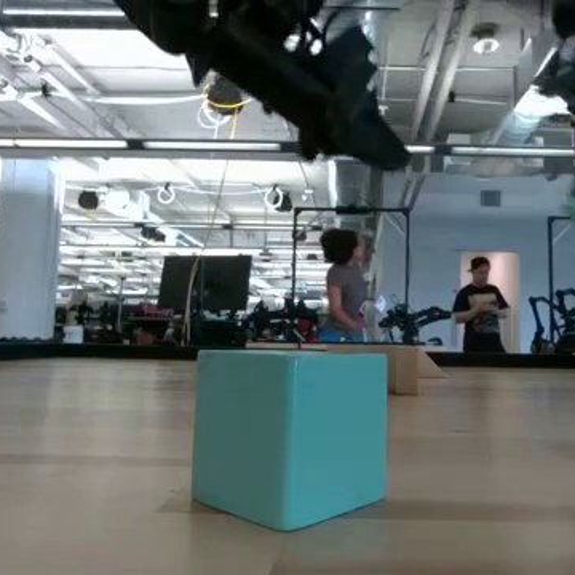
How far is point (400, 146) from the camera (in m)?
0.503
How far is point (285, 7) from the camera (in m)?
0.479
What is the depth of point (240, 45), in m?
0.462
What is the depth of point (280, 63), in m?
0.471
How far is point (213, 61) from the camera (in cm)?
47.3
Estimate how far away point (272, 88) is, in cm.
47.5
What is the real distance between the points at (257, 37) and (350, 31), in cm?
8.7
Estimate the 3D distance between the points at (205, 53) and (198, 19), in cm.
2.8
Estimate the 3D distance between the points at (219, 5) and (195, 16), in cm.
4.5
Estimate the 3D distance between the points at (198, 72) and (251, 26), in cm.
6.4
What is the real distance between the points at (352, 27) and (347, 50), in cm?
2.1
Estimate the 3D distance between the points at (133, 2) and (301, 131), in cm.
17.9
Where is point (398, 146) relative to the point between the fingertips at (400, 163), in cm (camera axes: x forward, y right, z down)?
-3.1, -0.4, -0.9
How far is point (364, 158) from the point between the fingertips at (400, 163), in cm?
3.9
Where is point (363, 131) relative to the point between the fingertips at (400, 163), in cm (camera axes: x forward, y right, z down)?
-4.6, -3.9, -1.9
